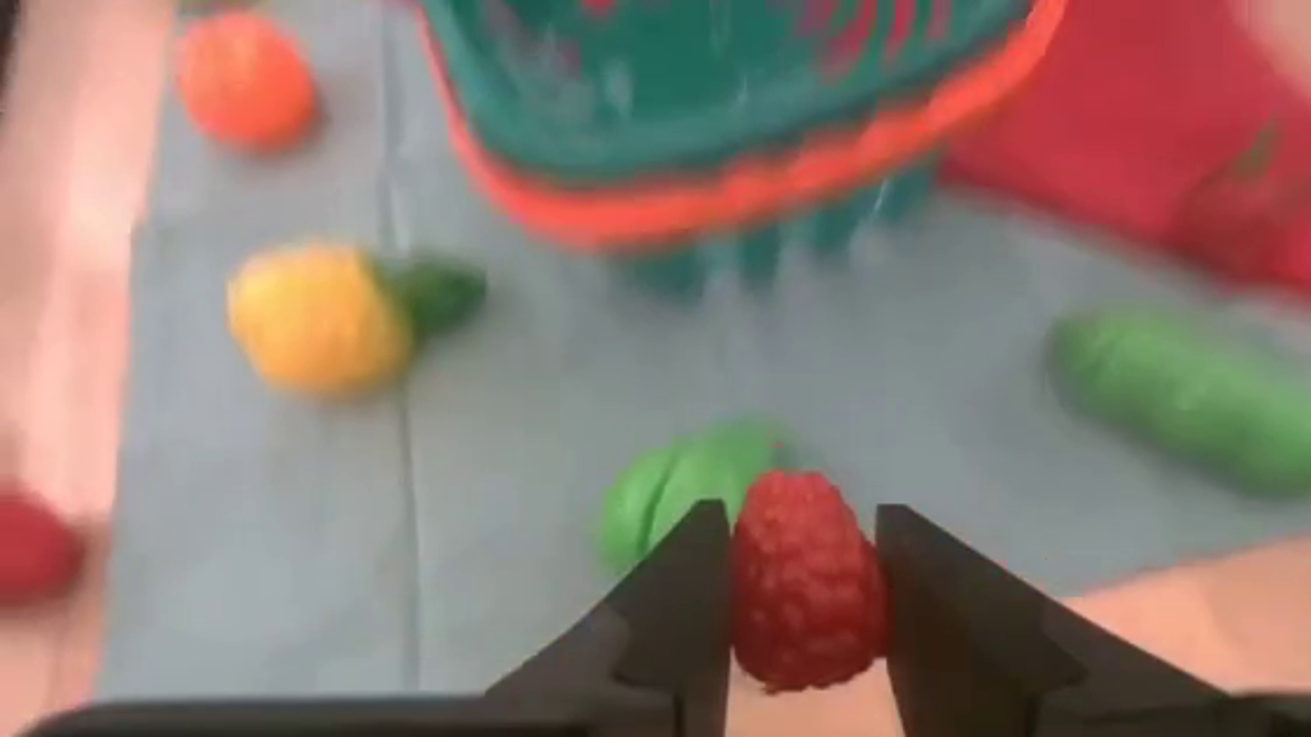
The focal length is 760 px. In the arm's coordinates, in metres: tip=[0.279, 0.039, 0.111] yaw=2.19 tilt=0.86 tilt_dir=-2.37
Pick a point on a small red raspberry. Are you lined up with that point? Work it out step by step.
Small red raspberry: pixel (808, 581)
Where the gripper would land, going straight down: (817, 544)
Gap right in the image ≈ -0.001 m
Gap up in the image ≈ -0.009 m
Image right, in the arm's axes = (cos(yaw), sin(yaw)) = (cos(2.19), sin(2.19)) = (-0.580, 0.814)
Image up, in the arm's axes = (-sin(yaw), cos(yaw)) = (-0.814, -0.580)
Move = gap right · image right + gap up · image up = -0.001 · (-0.580, 0.814) + (-0.009) · (-0.814, -0.580) = (0.008, 0.004) m
New position = tip + move = (0.279, 0.039) + (0.008, 0.004) = (0.287, 0.043) m
Length of the move = √(0.008² + 0.004²) = 0.009 m
Lined up (within 0.02 m)? 0.009 < 0.02, so yes
